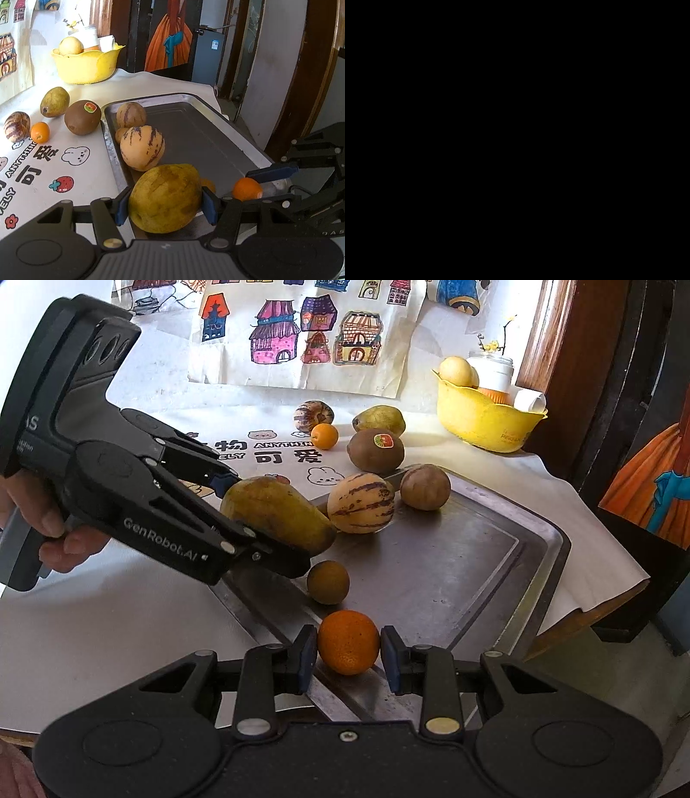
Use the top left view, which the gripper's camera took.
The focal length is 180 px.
- Which is nearer to us in this shot, the dark striped round fruit at <16, 126> or the green-brown pear at <55, 102>?
- The dark striped round fruit.
- Camera distance of the rectangular grey metal tray at <203, 133> in cm?
- 29.4 cm.
- Not the pixel distance, the real one: how far is the yellow plastic bowl at <89, 66> from the green-brown pear at <55, 102> in cm?
- 16.7 cm.
